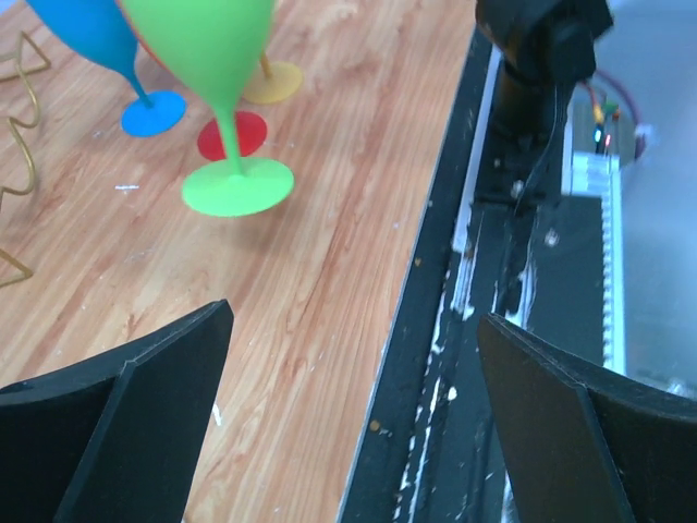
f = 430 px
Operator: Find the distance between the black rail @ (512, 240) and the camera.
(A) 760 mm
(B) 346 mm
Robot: B
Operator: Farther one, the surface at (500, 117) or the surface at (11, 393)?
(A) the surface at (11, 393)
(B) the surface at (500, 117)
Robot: B
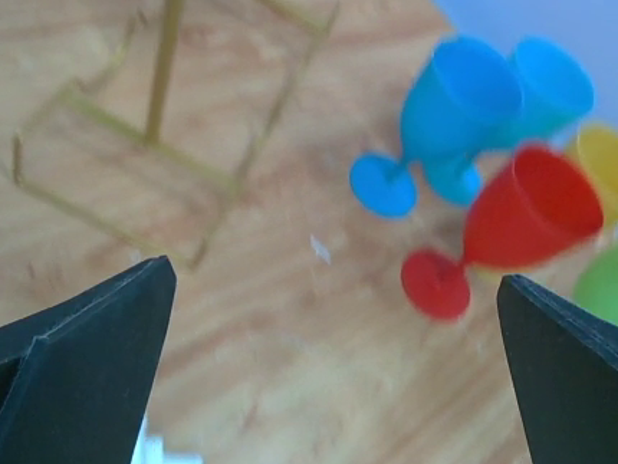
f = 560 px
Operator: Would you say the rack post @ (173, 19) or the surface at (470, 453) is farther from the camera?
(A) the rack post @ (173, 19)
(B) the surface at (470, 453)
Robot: B
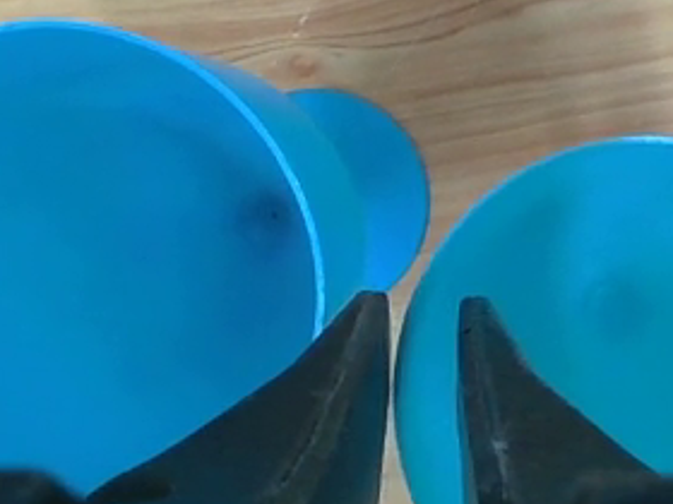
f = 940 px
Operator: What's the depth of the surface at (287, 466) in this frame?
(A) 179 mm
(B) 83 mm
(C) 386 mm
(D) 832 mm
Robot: B
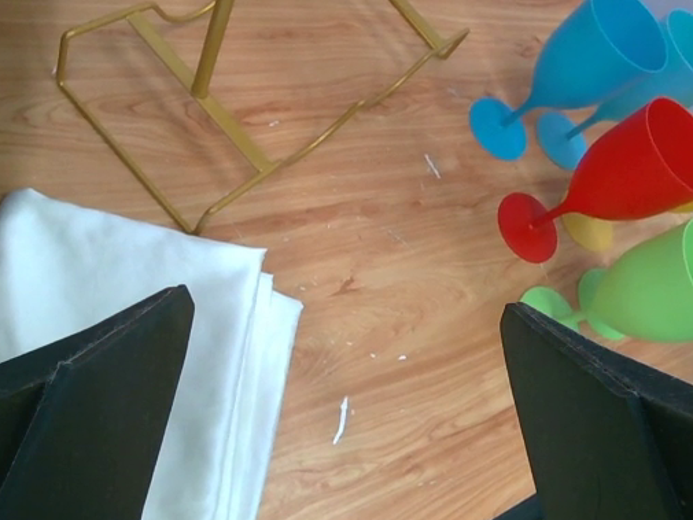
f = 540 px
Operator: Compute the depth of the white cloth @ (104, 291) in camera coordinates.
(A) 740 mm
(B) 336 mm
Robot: B
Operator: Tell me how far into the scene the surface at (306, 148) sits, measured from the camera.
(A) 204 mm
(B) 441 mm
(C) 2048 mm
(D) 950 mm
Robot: B
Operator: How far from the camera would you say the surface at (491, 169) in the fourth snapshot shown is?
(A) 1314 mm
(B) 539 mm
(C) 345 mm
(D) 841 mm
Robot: B
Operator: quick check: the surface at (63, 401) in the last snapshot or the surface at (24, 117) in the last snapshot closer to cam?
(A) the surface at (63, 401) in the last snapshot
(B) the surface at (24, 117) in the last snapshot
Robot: A
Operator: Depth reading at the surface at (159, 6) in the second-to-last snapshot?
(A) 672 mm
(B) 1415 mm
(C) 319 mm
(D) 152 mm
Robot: C
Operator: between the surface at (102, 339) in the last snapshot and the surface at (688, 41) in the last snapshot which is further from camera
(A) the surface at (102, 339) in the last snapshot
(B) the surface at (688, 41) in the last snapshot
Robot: B
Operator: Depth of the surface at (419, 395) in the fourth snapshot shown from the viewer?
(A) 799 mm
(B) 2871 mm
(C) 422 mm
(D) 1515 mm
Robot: C
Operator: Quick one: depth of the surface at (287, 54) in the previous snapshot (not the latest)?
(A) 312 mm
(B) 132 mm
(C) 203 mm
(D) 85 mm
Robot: A
